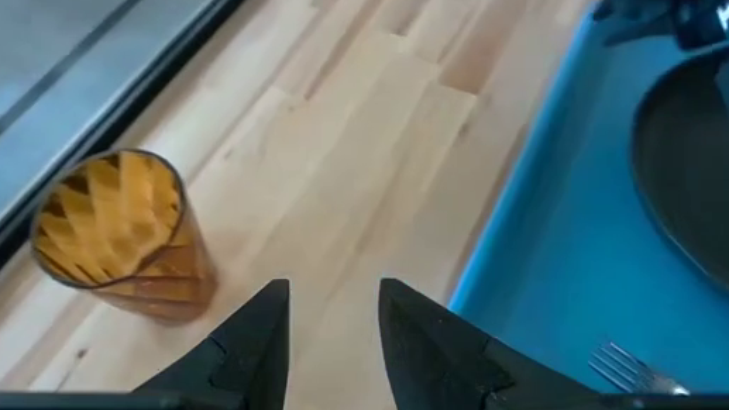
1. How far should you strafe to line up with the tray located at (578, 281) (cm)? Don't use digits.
Nineteen centimetres to the right.
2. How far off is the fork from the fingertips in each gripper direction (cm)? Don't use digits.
Nineteen centimetres to the right / thirteen centimetres down / fourteen centimetres forward.
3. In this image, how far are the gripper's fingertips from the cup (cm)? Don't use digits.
Twenty-six centimetres.
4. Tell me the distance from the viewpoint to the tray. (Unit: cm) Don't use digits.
Thirty-two centimetres.
